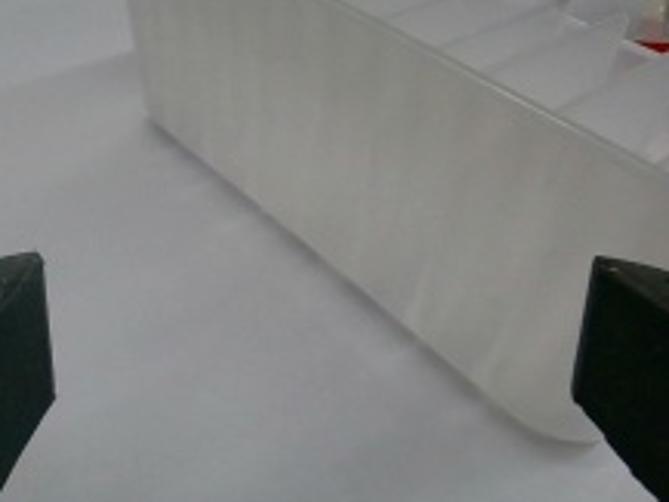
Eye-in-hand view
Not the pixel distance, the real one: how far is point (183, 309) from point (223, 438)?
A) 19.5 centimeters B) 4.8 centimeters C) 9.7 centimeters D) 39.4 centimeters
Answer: B)
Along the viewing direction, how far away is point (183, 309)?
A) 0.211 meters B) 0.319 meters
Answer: A)
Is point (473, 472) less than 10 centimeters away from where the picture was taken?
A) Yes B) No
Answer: B)
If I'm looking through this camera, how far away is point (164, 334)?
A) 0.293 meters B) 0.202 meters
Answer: B)
